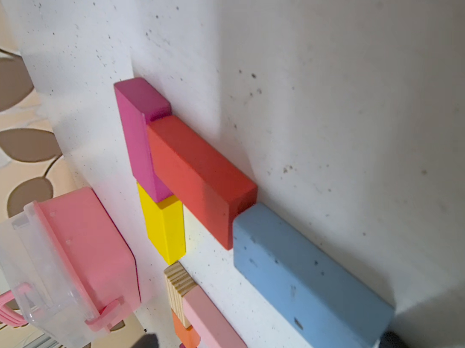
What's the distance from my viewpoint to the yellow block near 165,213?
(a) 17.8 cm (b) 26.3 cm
(a)
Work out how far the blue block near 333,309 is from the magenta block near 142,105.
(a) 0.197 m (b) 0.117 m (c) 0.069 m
(b)
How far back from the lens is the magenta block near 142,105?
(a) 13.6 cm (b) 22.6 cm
(a)
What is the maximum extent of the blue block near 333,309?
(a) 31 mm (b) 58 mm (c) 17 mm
(b)
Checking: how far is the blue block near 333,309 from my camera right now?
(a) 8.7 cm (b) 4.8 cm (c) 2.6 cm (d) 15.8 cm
(a)
